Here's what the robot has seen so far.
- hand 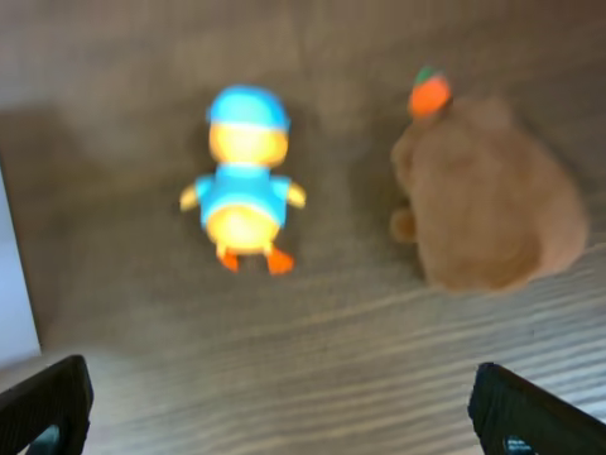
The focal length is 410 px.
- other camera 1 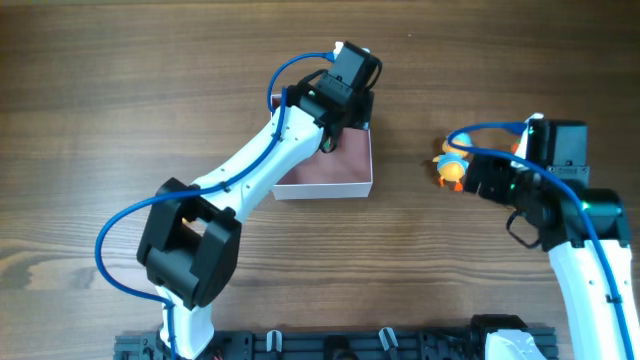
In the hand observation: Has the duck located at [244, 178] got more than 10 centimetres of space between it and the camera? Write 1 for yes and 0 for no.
1
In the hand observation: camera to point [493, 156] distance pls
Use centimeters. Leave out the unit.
20.2
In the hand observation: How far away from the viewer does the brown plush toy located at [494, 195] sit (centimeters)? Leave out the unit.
19.9
